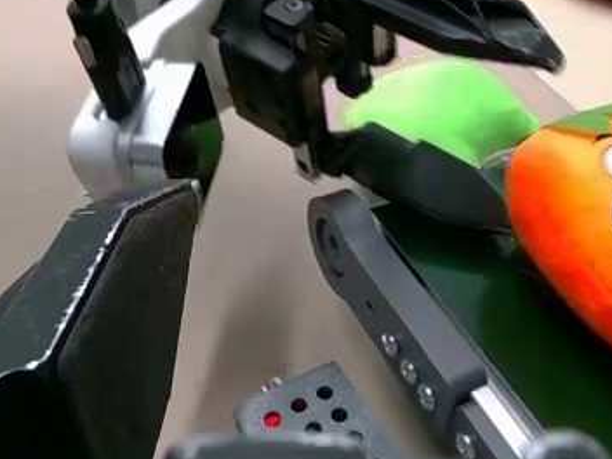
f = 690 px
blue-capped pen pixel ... No blue-capped pen visible.
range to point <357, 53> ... 0.21 metres.
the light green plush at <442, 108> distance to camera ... 0.34 metres.
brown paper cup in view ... False.
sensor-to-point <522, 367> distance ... 0.21 metres.
